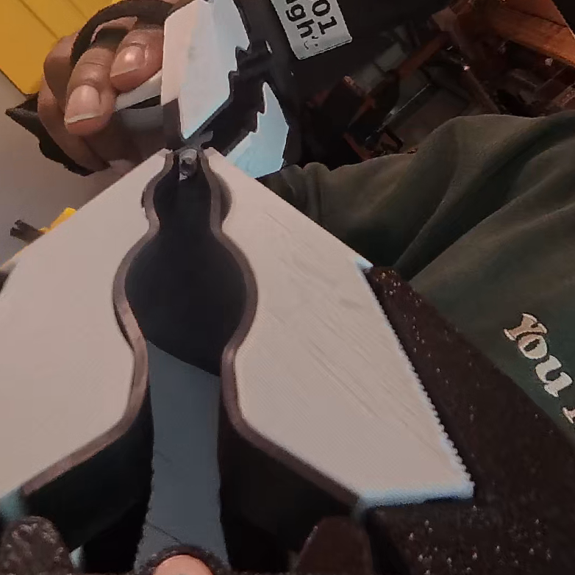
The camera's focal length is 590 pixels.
> Depth of the spot at pixel (115, 215) from the viewer? (in millimeters)
104 millimeters
> Can you measure the spot at pixel (12, 323) to the spot at pixel (136, 136)? (in millimeters)
179 millimeters
> Which one is deeper in the image, the spot at pixel (177, 329) or the spot at pixel (531, 454)?
The spot at pixel (177, 329)
